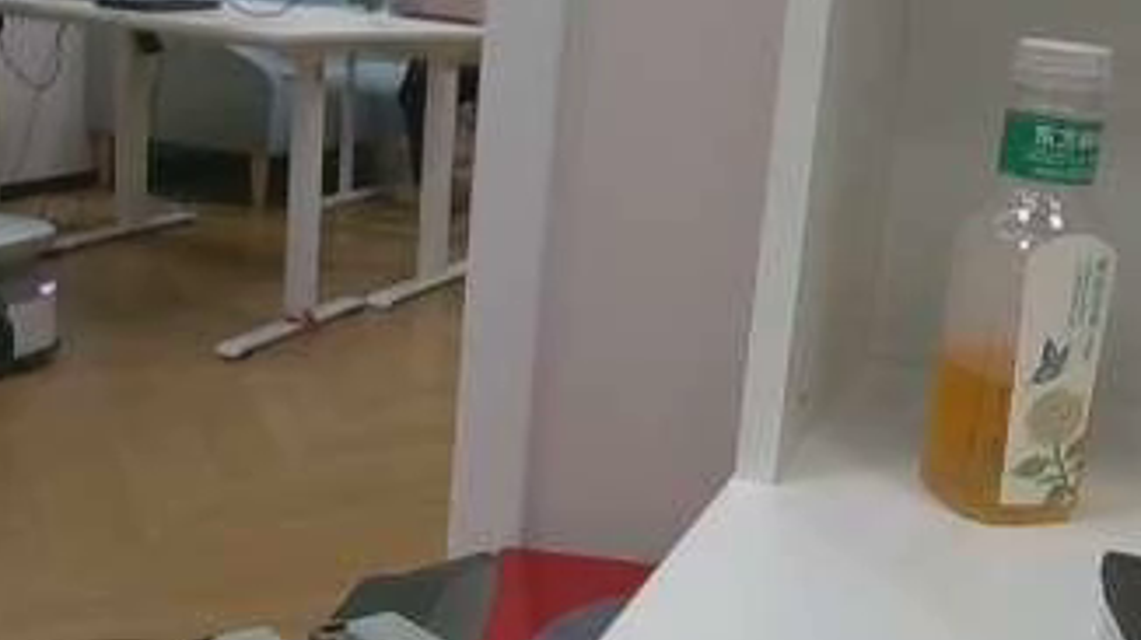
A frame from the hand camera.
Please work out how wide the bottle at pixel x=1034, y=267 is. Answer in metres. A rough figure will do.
0.06
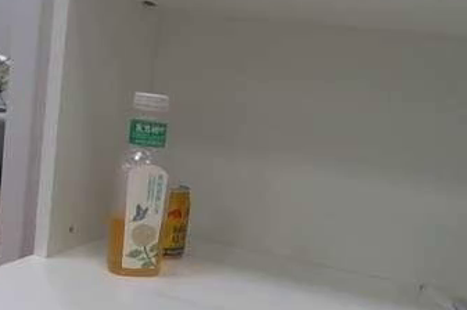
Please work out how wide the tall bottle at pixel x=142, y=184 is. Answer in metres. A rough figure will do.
0.05
